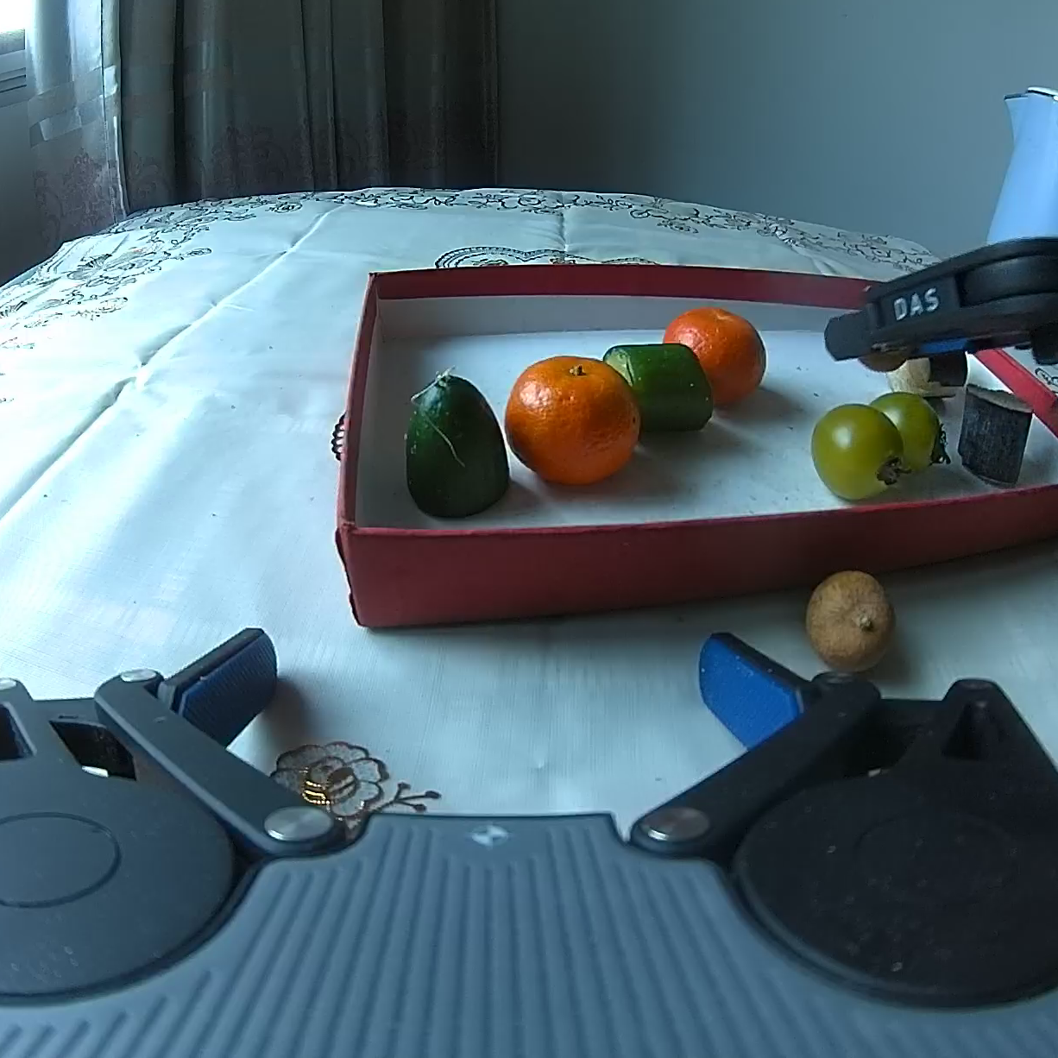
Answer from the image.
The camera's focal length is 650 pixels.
<question>Horizontal direction for moving the white embroidered cloth at <82, 483> to the red box at <714, 522>? (left/right)
Options: right | left</question>
<answer>right</answer>
<question>Hey, can you tell me if the orange at <571, 425> is narrower than 3.8 in?
Options: Yes | No</question>
<answer>Yes</answer>
<question>Pretend the robot grabs the white embroidered cloth at <82, 483> and brings it to the orange at <571, 425>. Does the gripper carry it left or right in the frame?
Options: right | left</question>
<answer>right</answer>
